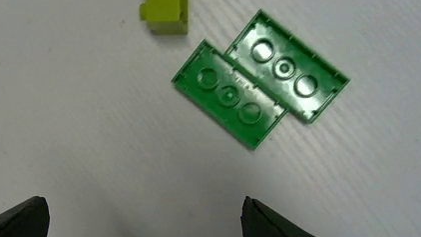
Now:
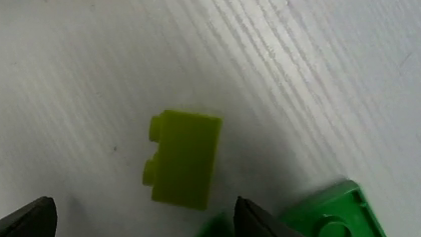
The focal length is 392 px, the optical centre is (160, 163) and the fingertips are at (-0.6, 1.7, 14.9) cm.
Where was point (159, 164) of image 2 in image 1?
[148, 5]
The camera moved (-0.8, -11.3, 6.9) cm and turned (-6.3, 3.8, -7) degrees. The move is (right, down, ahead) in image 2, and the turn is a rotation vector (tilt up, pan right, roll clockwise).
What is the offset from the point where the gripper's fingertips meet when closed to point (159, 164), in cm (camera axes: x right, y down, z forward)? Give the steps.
In image 1: (148, 5)
Lens distortion: small
Without the rotation = (148, 5) rotated by (6.3, -3.8, 7) degrees = (144, -50)
Shift in y = -50 − 164 = -214 px
Pixels from centre = -50 − 163 = -213 px
Depth = (focal length × move down − pixels from centre × move ahead) / shift = (392 × (-11.3) − (-213) × 6.9) / (-214) = (-4429.6 − (-1469.7)) / (-214) = -2959.9 / (-214) = 13.8 cm
Right of the camera = (x − centre x) × depth / focal length = (159 − 160) × 13.8 / 392 = 0.0 cm
Down from the camera = (y − centre y) × depth / focal length = (164 − 163) × 13.8 / 392 = 0.0 cm
Offset = (right, down, depth) − fingertips = (0.0, 0.0, 13.8) − (-0.6, 1.7, 14.9) = (0.6, -1.7, -1.1) cm
Is that point where the fingertips would close? no
